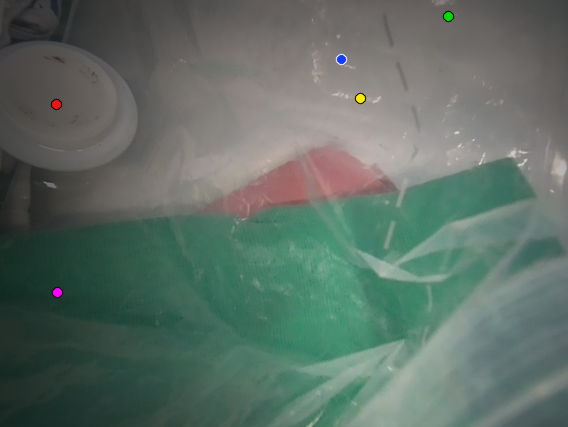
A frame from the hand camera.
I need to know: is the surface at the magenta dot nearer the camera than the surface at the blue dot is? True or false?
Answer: true
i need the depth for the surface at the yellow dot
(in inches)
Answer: 9.5
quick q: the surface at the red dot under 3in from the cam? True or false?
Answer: false
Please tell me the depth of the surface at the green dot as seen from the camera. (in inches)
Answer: 11.8
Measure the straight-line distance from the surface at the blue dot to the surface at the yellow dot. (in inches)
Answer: 1.4
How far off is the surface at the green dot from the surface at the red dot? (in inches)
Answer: 11.7
